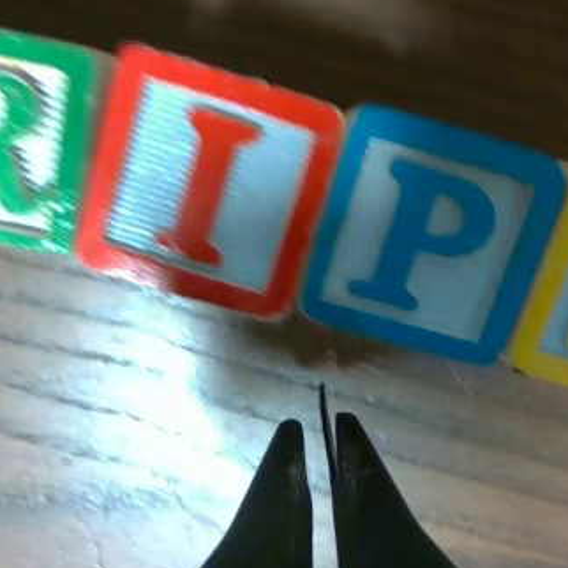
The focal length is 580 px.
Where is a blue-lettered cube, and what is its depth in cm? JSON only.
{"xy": [443, 205], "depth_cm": 7.5}
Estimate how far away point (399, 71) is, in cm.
10.1
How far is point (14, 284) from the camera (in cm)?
11.0
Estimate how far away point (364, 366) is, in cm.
11.3
